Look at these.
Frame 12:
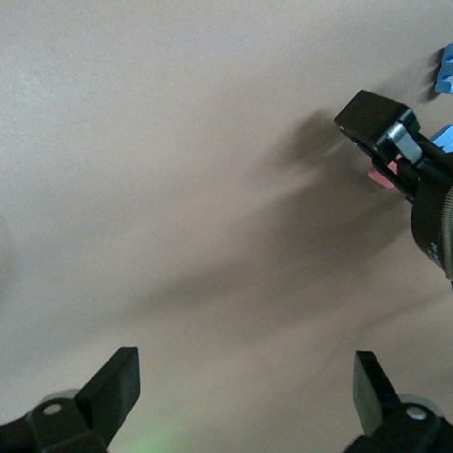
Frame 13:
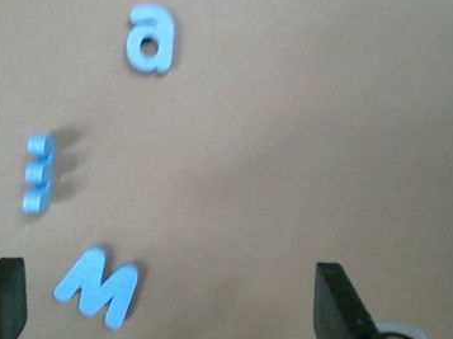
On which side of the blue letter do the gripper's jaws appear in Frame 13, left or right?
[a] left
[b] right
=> [b] right
